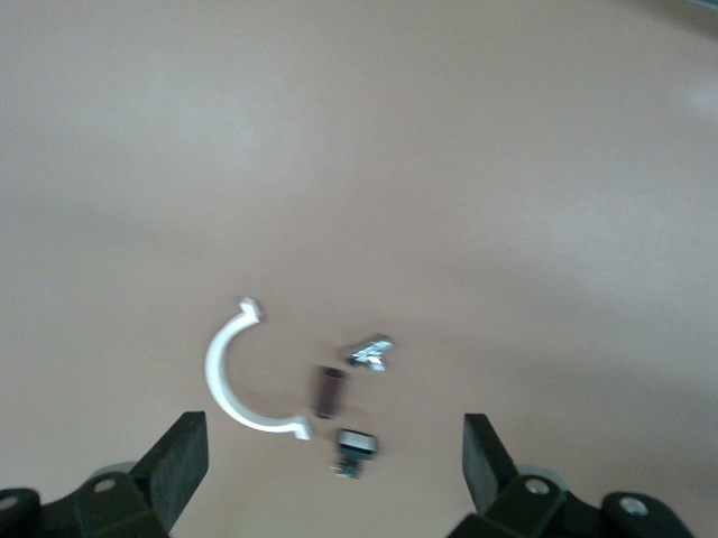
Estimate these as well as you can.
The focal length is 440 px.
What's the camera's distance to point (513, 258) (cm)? Its depth is about 54.8 cm.
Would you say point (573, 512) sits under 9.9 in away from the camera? yes
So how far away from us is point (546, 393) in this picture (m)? Estimated at 0.577 m.
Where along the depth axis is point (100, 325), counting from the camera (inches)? Roughly 22.8 in from the viewpoint.
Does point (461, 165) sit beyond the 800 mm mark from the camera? no
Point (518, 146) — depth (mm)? It's about 525 mm away.
